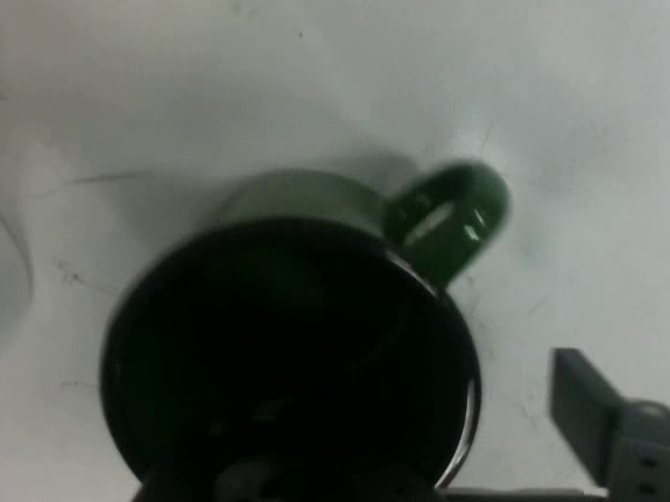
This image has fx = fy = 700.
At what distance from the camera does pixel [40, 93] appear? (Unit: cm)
21.9 centimetres.
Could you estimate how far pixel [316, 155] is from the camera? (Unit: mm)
221 millimetres.
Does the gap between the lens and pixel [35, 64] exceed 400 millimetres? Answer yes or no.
No.
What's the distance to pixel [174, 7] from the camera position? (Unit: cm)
20.9 centimetres.
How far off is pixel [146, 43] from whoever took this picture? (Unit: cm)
21.2 centimetres.
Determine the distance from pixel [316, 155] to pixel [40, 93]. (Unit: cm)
8.8 centimetres.
